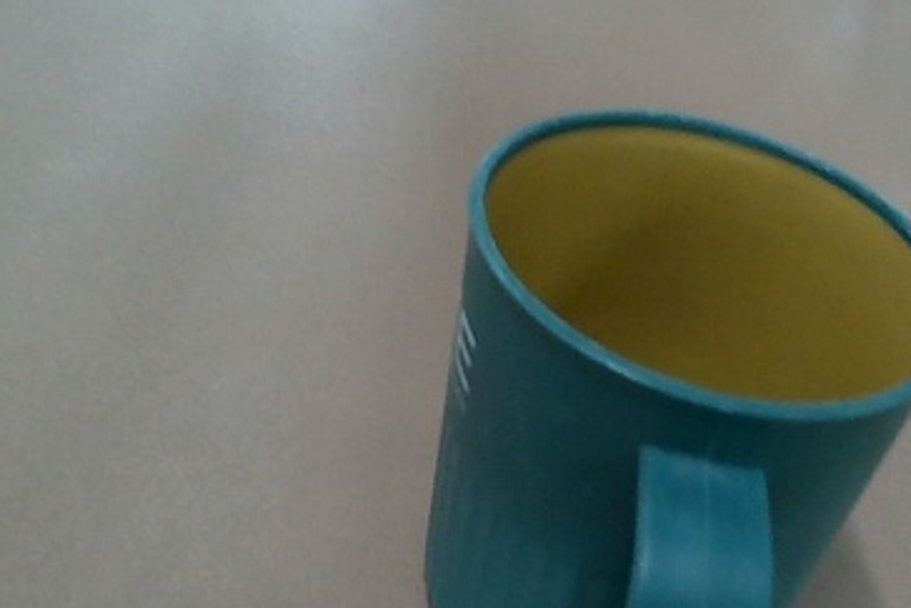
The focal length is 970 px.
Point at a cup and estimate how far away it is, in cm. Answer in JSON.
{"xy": [646, 439], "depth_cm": 12.9}
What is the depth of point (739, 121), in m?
0.41
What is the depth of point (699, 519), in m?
0.12
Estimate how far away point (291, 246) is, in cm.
28.4
